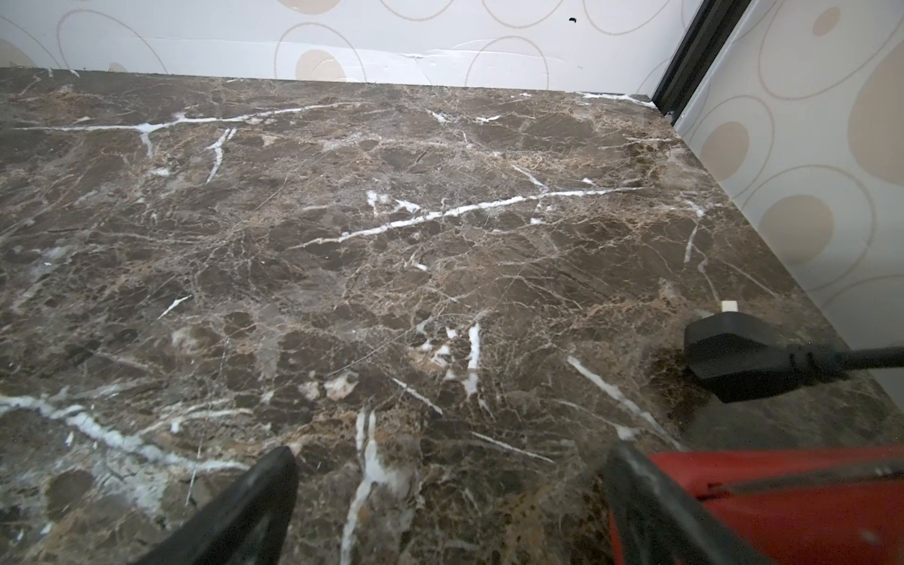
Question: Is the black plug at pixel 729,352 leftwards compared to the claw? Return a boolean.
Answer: False

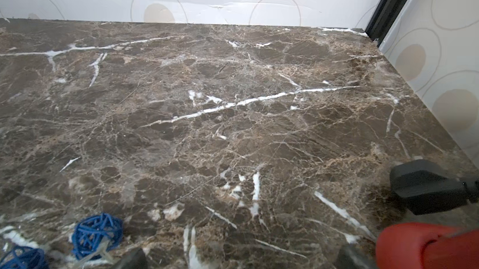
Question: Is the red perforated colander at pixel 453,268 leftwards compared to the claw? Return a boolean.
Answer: False

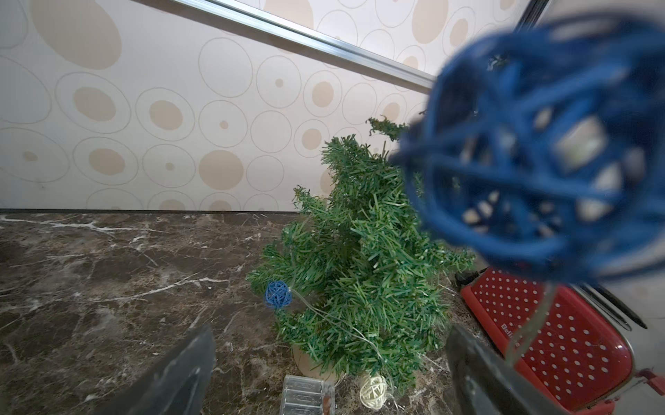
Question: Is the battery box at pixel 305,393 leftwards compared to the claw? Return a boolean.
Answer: True

